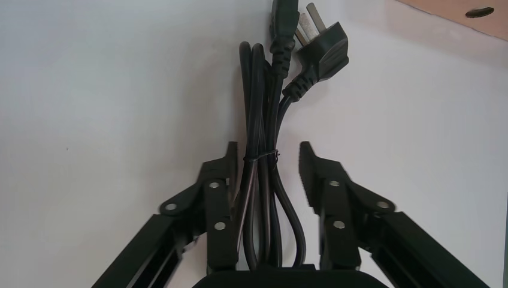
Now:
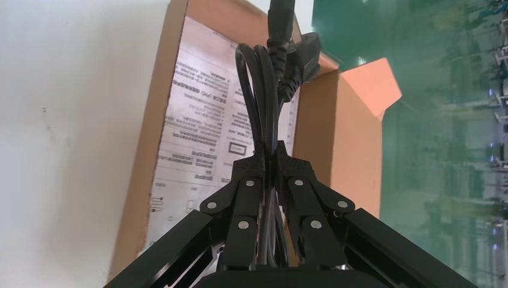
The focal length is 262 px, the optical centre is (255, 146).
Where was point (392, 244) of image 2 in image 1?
on the gripper
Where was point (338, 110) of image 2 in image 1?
out of view
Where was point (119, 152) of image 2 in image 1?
out of view
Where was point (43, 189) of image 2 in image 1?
out of view
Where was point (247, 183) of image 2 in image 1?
on the gripper
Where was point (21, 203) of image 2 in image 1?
out of view
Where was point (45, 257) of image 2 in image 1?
out of view
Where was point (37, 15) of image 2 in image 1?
out of view
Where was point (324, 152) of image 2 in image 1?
out of view
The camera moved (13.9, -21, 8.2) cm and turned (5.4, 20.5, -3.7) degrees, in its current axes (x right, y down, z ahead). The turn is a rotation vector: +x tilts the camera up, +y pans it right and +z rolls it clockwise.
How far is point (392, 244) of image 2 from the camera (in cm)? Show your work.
Same point in image 1: it moves with the camera, so can't triangulate
Depth by eye ≈ 8.1 cm
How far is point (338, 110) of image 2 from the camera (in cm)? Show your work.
Same point in image 1: out of view, so can't triangulate
Depth by eye ≈ 26.5 cm
